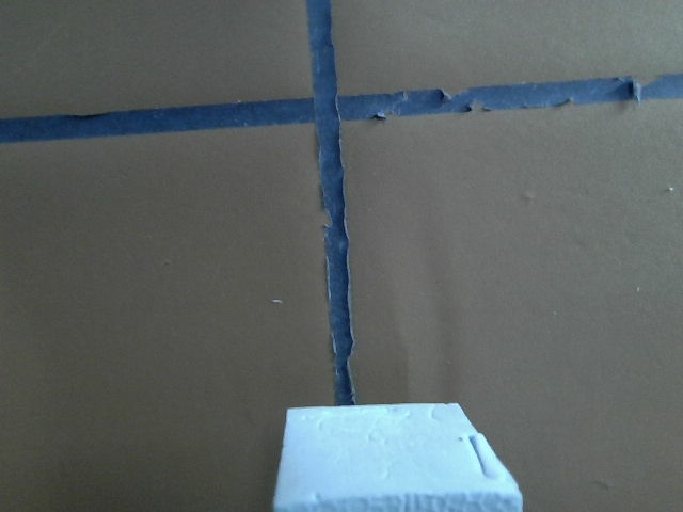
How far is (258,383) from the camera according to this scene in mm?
203

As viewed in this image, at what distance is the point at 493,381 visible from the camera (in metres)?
0.205

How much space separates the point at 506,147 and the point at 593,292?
0.070m

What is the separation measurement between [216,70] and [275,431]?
0.489ft

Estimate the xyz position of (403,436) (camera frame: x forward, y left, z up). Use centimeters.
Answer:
(13.4, -1.7, -5.0)

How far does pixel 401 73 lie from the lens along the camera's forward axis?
0.200m

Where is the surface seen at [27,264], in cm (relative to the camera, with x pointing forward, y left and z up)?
(19.9, 12.8, -0.4)

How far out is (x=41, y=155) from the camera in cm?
19.8

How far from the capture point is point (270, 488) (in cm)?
20.5

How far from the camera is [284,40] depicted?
0.198 m

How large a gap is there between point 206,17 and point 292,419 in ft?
0.518

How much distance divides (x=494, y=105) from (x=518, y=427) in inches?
5.27

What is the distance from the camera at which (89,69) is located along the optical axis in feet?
0.647

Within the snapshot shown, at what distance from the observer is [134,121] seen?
0.650 ft

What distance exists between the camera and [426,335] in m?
0.204

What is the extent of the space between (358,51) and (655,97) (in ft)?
0.406

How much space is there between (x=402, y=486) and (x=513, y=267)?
0.382 ft

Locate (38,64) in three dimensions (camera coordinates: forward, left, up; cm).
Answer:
(19.7, 12.2, 7.6)
